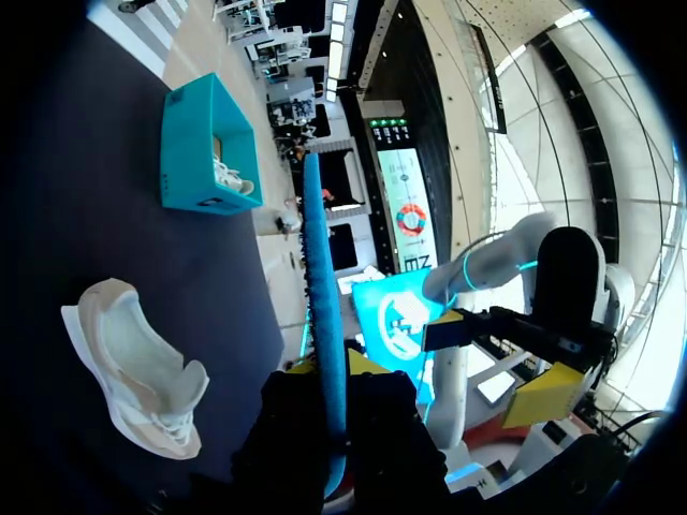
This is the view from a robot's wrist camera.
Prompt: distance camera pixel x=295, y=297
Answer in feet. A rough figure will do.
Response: 19 feet

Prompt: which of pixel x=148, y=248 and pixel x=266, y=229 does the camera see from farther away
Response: pixel x=266, y=229

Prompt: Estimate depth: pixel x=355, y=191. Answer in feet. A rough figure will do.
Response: 25 feet

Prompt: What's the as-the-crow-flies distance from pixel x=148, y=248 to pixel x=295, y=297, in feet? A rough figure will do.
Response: 18 feet

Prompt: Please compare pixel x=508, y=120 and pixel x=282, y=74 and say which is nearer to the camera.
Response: pixel x=508, y=120

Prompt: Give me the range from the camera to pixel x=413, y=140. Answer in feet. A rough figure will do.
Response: 23 feet

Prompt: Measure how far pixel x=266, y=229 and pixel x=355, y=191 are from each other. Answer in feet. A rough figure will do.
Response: 14 feet

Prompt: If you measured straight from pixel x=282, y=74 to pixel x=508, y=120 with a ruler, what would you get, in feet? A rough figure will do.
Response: 22 feet

